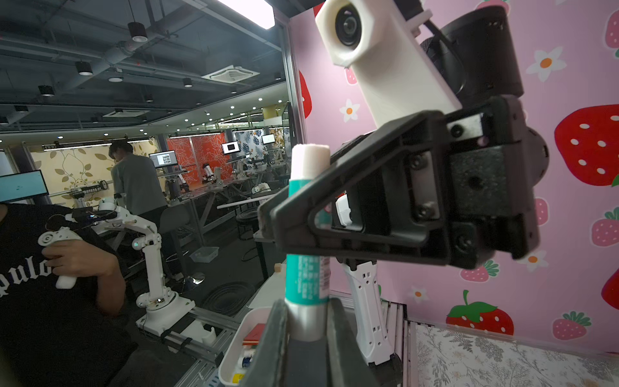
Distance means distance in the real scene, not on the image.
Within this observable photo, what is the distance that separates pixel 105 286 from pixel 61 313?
9.5 cm

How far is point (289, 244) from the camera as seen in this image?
0.076 m

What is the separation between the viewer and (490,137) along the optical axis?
97 millimetres

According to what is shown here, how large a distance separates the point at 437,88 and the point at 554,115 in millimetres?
606

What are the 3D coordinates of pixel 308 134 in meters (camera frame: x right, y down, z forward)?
(0.011, -0.175, 0.733)

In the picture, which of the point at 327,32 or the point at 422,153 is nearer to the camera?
the point at 422,153

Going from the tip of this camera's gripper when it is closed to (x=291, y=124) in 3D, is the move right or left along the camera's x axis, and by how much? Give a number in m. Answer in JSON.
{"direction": "left", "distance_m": 0.048}

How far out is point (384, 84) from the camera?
13.9 centimetres

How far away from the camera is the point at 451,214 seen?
0.102 meters

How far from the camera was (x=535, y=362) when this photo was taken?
0.518 m

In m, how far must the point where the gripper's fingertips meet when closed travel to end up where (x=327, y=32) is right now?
0.146

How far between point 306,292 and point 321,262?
1.2cm

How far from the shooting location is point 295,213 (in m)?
0.077

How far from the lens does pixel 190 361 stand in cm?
66.9

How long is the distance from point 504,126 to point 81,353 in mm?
933

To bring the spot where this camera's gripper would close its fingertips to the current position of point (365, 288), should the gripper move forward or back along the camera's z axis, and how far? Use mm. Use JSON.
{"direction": "forward", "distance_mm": 367}

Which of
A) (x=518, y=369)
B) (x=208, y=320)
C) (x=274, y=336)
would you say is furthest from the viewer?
(x=208, y=320)

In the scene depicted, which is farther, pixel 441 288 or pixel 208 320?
pixel 208 320

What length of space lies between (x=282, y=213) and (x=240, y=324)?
31.97 inches

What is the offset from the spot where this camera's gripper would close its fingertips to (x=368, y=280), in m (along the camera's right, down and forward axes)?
(0.135, 0.130, 0.370)

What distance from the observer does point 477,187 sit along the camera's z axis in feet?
0.317

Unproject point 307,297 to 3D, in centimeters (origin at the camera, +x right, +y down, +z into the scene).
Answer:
(0.1, 3.7, 8.0)

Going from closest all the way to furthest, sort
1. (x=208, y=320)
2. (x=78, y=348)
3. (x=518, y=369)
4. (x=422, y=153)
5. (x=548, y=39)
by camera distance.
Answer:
(x=422, y=153) < (x=548, y=39) < (x=518, y=369) < (x=78, y=348) < (x=208, y=320)

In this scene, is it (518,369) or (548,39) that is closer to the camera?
(548,39)

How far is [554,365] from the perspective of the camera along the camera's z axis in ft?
1.667

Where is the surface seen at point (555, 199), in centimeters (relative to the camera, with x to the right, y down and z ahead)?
(59.8, 2.1, 51.4)
